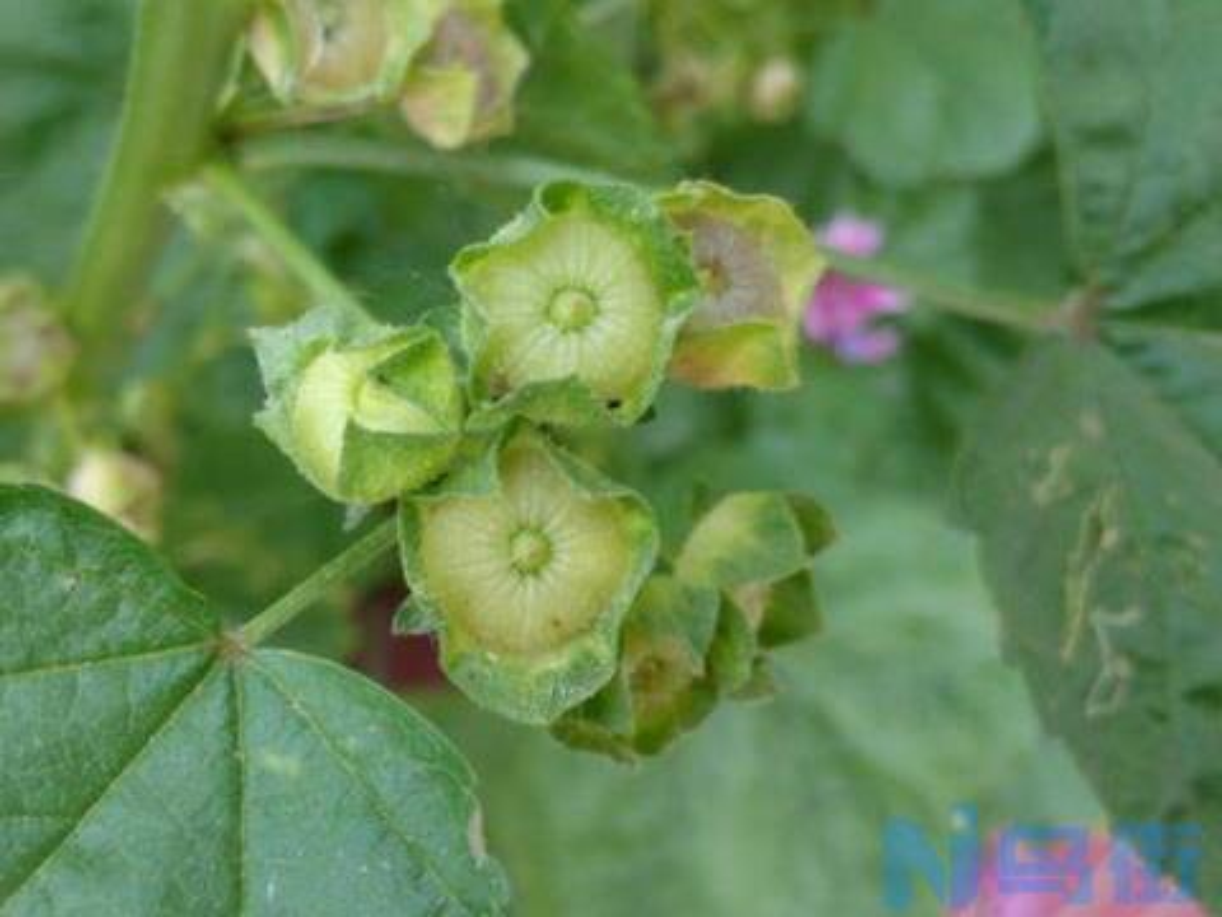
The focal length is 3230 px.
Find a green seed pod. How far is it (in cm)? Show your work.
Pixel: (528, 574)
Endpoints: (523, 431), (530, 722)
Apparent span = √((530 − 523)² + (722 − 431)²) = 291 px
True span ≈ 1.2 cm
Distance from the camera = focal length × true span / apparent span = 3230 × 1.2 / 291 = 13.3 cm
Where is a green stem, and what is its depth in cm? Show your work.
Pixel: (403, 161)
Endpoints: (240, 146), (612, 177)
Apparent span = √((612 − 240)² + (177 − 146)²) = 373 px
True span ≈ 1.9 cm
Distance from the camera = focal length × true span / apparent span = 3230 × 1.9 / 373 = 16.5 cm
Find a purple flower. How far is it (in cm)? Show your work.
Pixel: (854, 299)
Endpoints: (846, 212), (859, 362)
Apparent span = √((859 − 846)² + (362 − 212)²) = 151 px
True span ≈ 1.2 cm
Distance from the camera = focal length × true span / apparent span = 3230 × 1.2 / 151 = 25.7 cm
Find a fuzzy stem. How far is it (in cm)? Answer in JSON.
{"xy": [281, 240], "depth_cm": 15.0}
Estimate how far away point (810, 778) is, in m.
0.230
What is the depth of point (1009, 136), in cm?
25.8
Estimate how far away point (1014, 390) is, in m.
0.158
